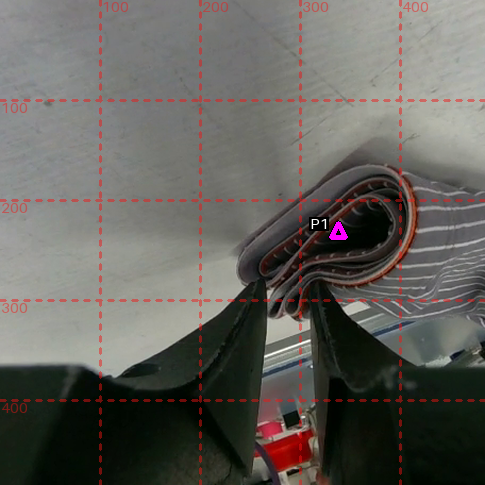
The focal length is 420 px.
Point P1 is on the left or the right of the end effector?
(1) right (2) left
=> 1
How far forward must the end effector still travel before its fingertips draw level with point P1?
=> 1.5 centimetres
